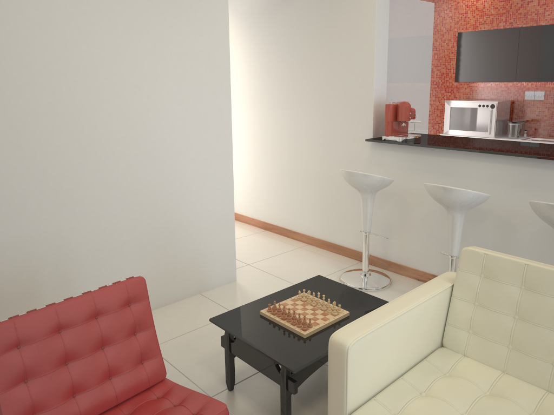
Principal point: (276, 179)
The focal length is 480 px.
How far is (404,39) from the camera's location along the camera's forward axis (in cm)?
476

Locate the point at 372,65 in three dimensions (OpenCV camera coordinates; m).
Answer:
(0.85, -1.01, 4.24)

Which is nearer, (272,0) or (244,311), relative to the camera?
(244,311)

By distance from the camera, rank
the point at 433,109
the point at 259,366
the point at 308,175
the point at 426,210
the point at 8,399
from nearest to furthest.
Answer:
the point at 8,399, the point at 259,366, the point at 426,210, the point at 308,175, the point at 433,109

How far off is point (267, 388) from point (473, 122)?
192 inches

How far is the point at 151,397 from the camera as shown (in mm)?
2168

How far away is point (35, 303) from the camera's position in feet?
10.2

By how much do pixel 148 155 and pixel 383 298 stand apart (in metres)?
2.16

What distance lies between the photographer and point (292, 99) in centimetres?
504

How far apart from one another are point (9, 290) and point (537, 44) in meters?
5.99

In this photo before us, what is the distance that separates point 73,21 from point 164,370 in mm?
2171

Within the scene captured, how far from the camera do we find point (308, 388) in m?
2.73

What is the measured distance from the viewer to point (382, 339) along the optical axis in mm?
1972

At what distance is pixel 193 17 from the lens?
3579 mm

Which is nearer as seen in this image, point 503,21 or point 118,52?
point 118,52

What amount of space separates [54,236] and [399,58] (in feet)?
11.5

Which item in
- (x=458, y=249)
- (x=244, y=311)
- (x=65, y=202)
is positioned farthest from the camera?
(x=458, y=249)

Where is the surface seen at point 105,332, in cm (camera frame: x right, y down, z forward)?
(-76, 68, 212)

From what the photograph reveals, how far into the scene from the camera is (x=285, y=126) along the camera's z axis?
17.0ft

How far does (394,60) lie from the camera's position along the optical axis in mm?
4697

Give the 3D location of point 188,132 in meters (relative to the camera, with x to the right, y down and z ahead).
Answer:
(-0.68, -0.36, 3.69)

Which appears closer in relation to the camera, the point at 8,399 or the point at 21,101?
the point at 8,399

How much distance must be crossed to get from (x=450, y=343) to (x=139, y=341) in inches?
58.2
